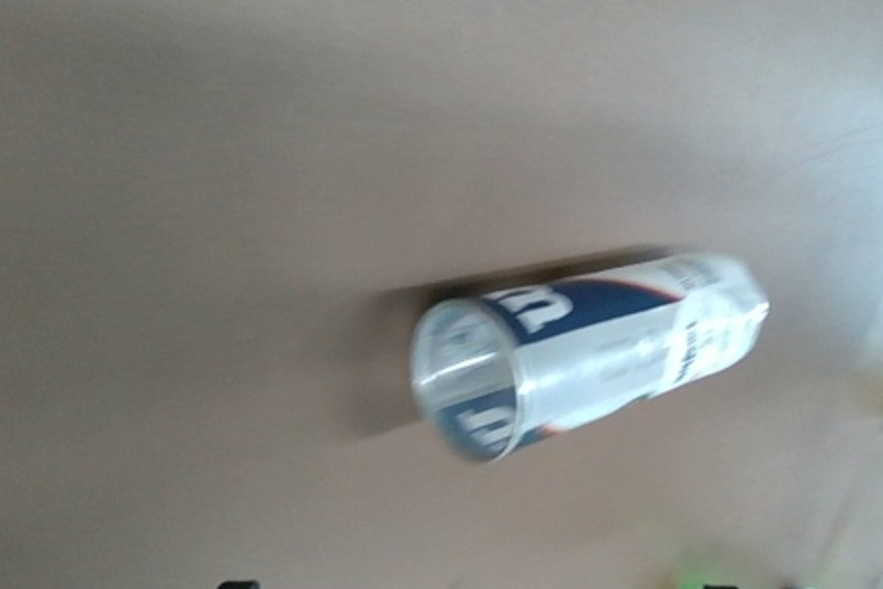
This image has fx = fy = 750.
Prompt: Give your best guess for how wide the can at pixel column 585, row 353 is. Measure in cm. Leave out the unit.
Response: 6.9

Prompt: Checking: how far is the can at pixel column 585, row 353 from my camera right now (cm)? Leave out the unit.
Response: 34.3

